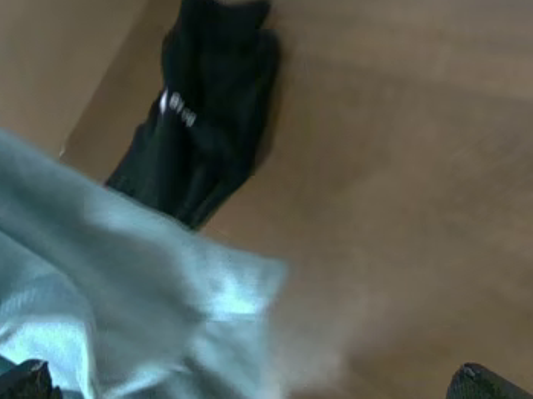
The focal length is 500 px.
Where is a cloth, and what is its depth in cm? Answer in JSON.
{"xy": [185, 167], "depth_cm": 55.5}
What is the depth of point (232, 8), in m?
0.629
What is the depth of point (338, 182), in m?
0.442
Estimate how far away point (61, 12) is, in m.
0.836
